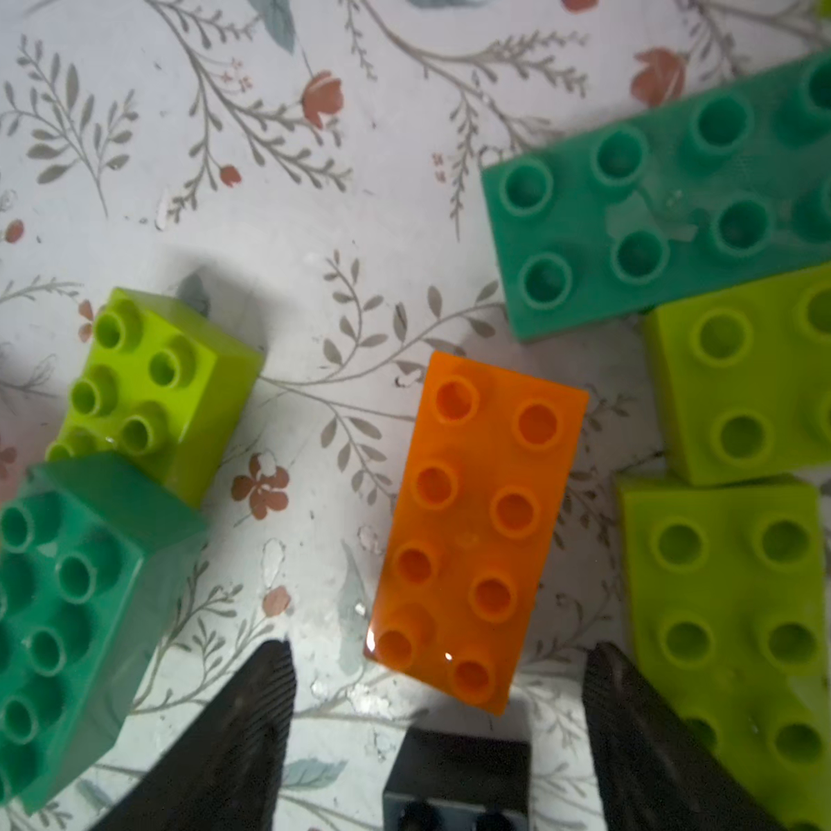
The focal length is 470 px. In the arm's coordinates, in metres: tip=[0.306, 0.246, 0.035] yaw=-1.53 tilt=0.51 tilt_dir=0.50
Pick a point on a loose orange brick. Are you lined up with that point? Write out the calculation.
Loose orange brick: at (480, 532)
Going straight down, the gripper lands at: (441, 672)
Error right in the image ≈ 0.008 m
Error up in the image ≈ 0.028 m
Image right, in the arm's axes = (cos(yaw), sin(yaw)) = (cos(-1.53), sin(-1.53)) = (0.041, -0.999)
Image up, in the arm's axes = (-sin(yaw), cos(yaw)) = (0.999, 0.041)
Move = error right × image right + error up × image up = 0.008 × (0.041, -0.999) + 0.028 × (0.999, 0.041) = (0.028, -0.007) m
Goal = tip + move = (0.306, 0.246) + (0.028, -0.007) = (0.334, 0.239) m
Length of the move = √(0.028² + (-0.007)²) = 0.029 m
Lined up (within 0.02 m)? 0.029 ≥ 0.02, so no
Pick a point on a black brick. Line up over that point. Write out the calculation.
Black brick: at (460, 780)
Going straight down, the gripper lands at: (441, 672)
Error right in the image ≈ 0.002 m
Error up in the image ≈ -0.026 m
Image right, in the arm's axes = (cos(yaw), sin(yaw)) = (cos(-1.53), sin(-1.53)) = (0.041, -0.999)
Image up, in the arm's axes = (-sin(yaw), cos(yaw)) = (0.999, 0.041)
Move = error right × image right + error up × image up = 0.002 × (0.041, -0.999) + (-0.026) × (0.999, 0.041) = (-0.026, -0.003) m
Goal = tip + move = (0.306, 0.246) + (-0.026, -0.003) = (0.280, 0.243) m
Length of the move = √((-0.026)² + (-0.003)²) = 0.026 m
Lined up already (within 0.02 m)? 0.026 ≥ 0.02, so no
